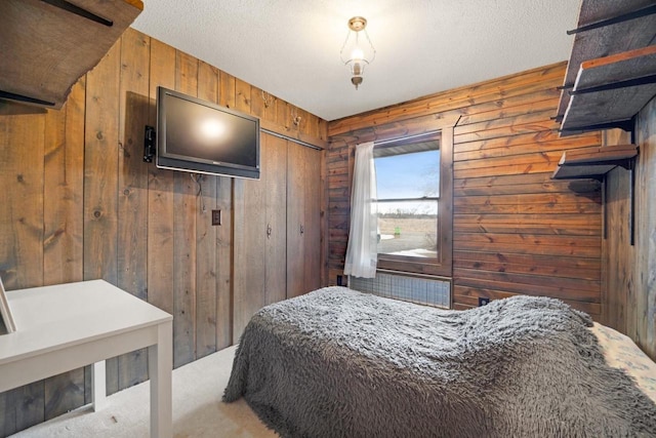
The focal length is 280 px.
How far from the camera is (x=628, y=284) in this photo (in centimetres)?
154

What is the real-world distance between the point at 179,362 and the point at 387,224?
242 centimetres

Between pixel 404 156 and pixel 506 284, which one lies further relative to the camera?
pixel 404 156

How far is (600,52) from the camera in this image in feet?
3.35

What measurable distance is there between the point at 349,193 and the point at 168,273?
2.14 m

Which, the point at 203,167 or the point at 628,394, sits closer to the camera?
the point at 628,394

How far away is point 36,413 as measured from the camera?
1.58 metres

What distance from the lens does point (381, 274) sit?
128 inches

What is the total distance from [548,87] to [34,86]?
11.2 feet

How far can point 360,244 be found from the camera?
3305 mm

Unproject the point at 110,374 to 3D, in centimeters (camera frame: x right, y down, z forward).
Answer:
(-142, 101, 185)

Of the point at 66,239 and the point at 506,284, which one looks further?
the point at 506,284

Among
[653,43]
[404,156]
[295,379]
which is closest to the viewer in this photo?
[653,43]

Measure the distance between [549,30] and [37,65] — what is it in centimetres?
285

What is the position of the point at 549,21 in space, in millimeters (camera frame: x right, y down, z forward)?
(1431, -1276, 1828)

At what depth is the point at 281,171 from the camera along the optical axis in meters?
3.13

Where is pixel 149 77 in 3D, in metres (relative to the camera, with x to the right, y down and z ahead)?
(-1.30, -1.03, 2.06)

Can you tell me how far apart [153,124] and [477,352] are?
2.43 metres

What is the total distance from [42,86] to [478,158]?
307 cm

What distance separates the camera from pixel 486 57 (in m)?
2.26

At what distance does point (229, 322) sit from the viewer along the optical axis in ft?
8.59

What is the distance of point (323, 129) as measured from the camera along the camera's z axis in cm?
370

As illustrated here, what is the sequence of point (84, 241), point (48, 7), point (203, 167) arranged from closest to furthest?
point (48, 7) < point (84, 241) < point (203, 167)
